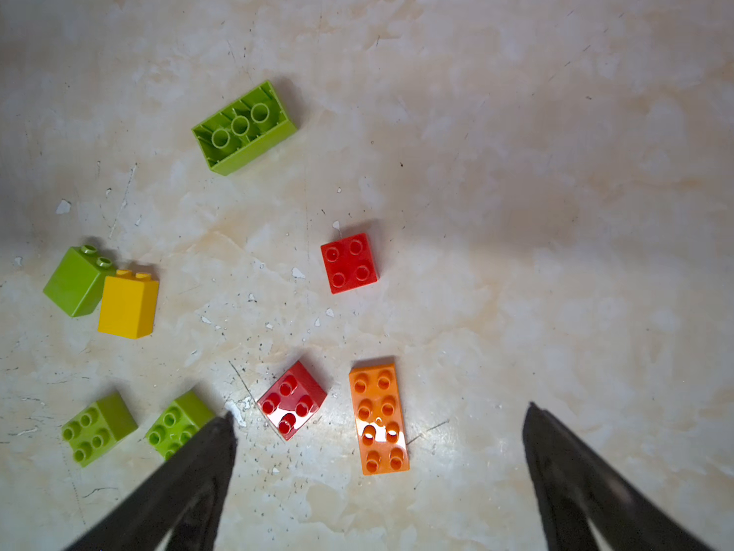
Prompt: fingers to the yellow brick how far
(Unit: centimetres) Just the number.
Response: 23.2

